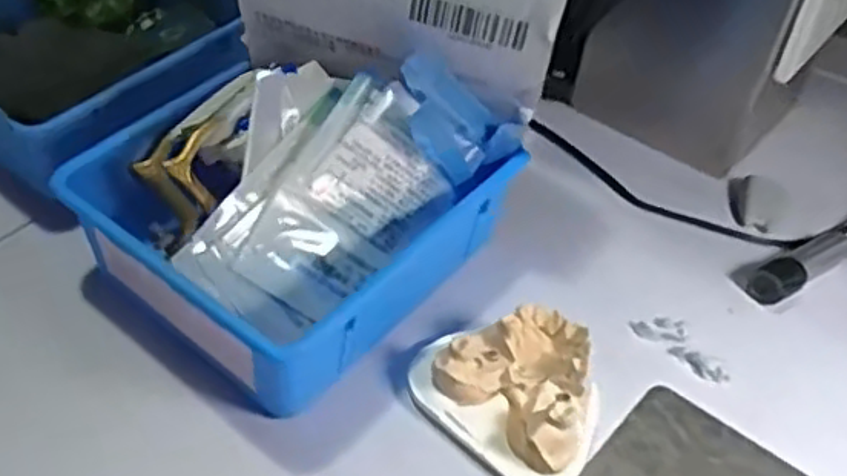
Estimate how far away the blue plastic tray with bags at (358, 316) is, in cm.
40.4
